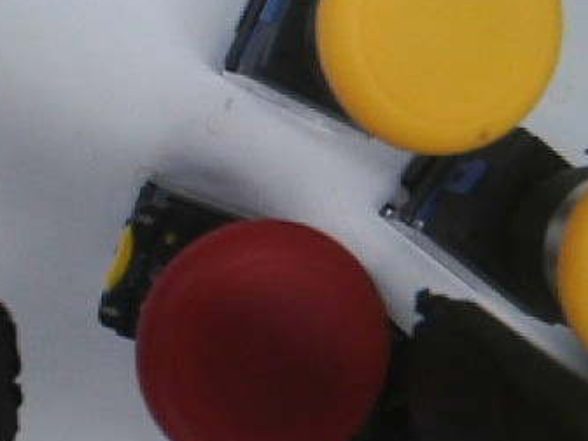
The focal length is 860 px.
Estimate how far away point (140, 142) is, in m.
0.198
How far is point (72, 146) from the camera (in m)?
0.195
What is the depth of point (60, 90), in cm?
19.4
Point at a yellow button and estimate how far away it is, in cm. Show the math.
Location: (440, 9)
Endpoints: (317, 25), (560, 25)
Size in the image = 560 - 317 = 243 px
Real size ≈ 3.8 cm
Depth = focal length · real size / size in the image = 860 · 3.8 / 243 = 13.4 cm
